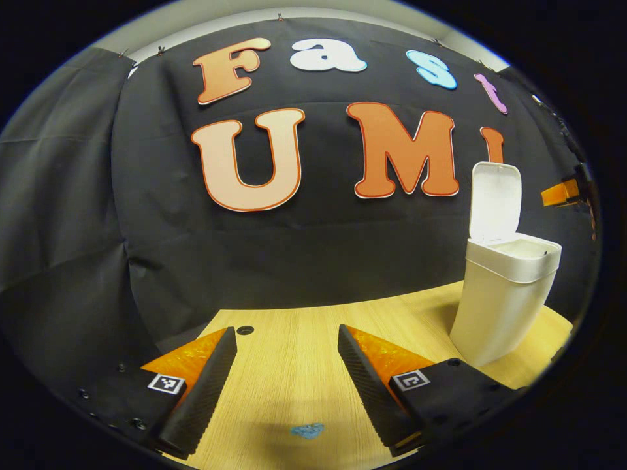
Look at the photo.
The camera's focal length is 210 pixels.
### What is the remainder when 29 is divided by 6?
The remainder is 5 when 29 is divided by 6.

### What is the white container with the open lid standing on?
the wooden table

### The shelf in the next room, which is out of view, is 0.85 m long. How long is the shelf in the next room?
0.85 m

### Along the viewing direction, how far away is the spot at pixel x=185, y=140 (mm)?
511

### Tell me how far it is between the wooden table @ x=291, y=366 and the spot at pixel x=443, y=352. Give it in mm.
350

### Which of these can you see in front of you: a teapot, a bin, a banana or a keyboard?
bin

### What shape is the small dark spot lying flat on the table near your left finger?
Round

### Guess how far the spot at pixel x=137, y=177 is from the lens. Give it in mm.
434

